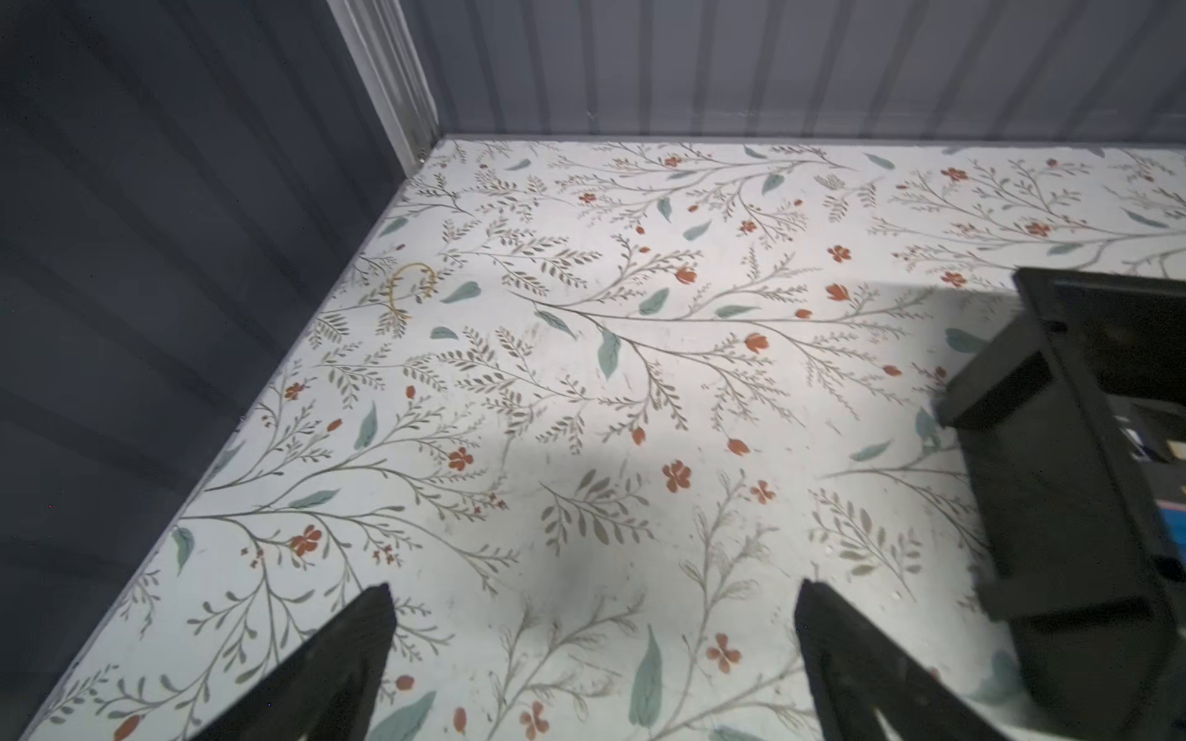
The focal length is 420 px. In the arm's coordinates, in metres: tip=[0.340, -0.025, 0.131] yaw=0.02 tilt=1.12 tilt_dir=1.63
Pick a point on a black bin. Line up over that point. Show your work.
Black bin: pixel (1058, 481)
Going straight down, the gripper lands at: (612, 660)
Gap right in the picture ≈ 0.179 m
Gap up in the picture ≈ 0.047 m
Picture right, in the arm's axes = (cos(yaw), sin(yaw)) = (cos(0.02), sin(0.02)) = (1.000, 0.020)
Picture up, in the arm's axes = (-sin(yaw), cos(yaw)) = (-0.020, 1.000)
Move = gap right × picture right + gap up × picture up = 0.179 × (1.000, 0.020) + 0.047 × (-0.020, 1.000) = (0.178, 0.051) m
Target = tip + move = (0.340, -0.025) + (0.178, 0.051) = (0.518, 0.026) m
Distance to move = √(0.178² + 0.051²) = 0.185 m
Lined up already (within 0.02 m)? 0.185 ≥ 0.02, so no
